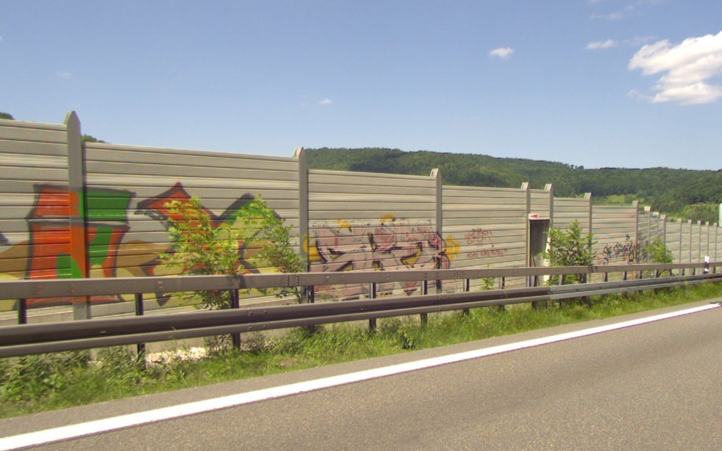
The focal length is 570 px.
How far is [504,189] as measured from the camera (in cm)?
1541

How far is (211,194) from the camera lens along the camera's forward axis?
30.9 feet

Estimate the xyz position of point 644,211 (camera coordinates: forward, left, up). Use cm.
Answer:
(2300, -1115, 53)

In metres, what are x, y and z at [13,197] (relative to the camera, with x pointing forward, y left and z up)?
(7.44, 4.56, 0.36)

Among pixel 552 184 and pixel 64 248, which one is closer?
pixel 64 248

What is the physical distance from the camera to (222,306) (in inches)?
316

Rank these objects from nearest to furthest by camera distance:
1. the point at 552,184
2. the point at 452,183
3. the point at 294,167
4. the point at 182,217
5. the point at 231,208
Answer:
the point at 182,217 < the point at 231,208 < the point at 294,167 < the point at 452,183 < the point at 552,184

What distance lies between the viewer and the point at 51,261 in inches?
306

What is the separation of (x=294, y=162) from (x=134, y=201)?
308 centimetres

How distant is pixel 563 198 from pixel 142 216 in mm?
13012

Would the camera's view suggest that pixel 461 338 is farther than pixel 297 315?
Yes

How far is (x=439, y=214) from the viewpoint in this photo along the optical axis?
44.1ft

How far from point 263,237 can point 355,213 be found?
3.35m

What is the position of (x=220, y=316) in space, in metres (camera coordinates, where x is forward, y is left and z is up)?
(7.25, 1.79, -1.12)

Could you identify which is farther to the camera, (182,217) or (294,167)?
(294,167)

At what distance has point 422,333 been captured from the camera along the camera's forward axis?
31.8 ft

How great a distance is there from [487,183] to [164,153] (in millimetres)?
8692

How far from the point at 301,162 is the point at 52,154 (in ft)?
13.9

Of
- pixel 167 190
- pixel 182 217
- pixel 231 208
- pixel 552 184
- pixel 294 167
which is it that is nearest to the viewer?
pixel 182 217

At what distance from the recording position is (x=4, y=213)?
7.37 m

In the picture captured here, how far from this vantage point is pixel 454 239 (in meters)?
13.9

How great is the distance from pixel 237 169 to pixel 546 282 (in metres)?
9.32

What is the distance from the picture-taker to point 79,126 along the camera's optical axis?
7.95m
